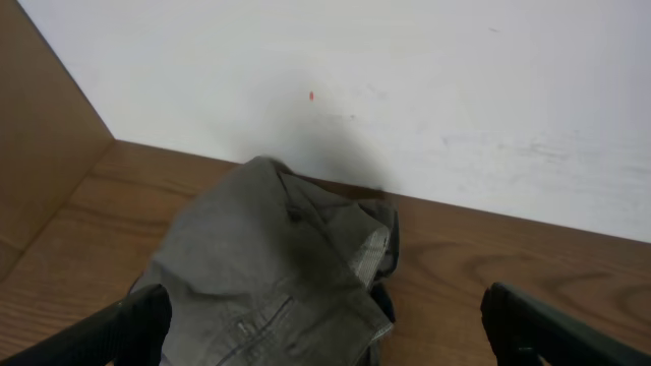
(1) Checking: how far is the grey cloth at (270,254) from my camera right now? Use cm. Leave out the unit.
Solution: 38.5
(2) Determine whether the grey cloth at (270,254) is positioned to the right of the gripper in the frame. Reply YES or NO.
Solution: NO
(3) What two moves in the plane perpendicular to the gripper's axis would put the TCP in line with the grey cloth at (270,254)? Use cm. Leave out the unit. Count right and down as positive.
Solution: [-6.7, 17.2]
